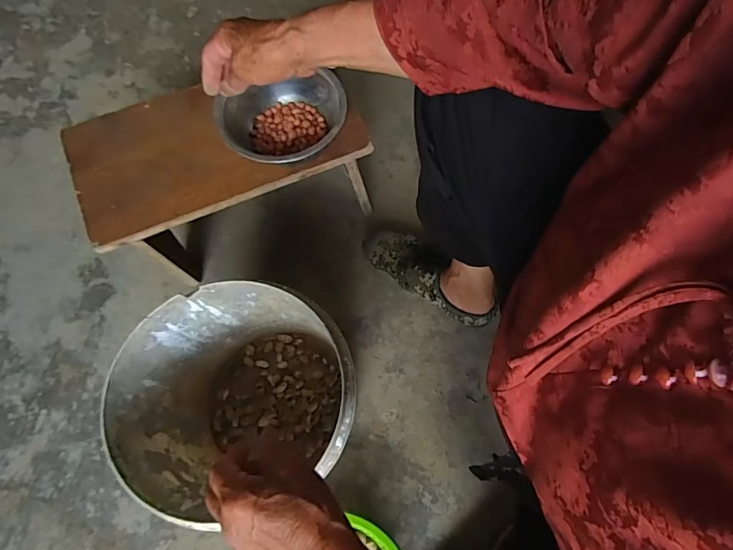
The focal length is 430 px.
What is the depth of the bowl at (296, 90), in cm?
58.2
